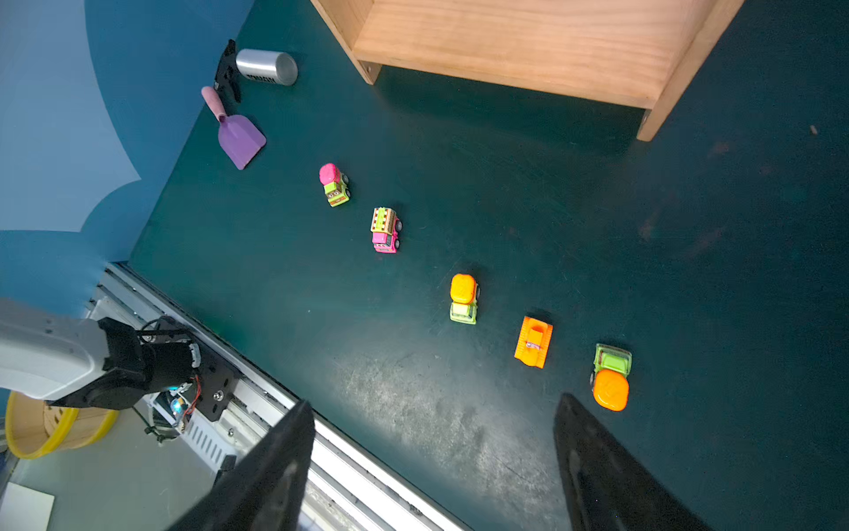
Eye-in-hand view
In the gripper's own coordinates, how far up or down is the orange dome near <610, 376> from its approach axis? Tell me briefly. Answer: You'd move 0.13 metres down.
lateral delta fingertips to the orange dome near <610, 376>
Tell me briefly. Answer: From here, 0.16 metres right.
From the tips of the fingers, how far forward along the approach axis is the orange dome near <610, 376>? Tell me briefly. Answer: It's 0.12 metres.
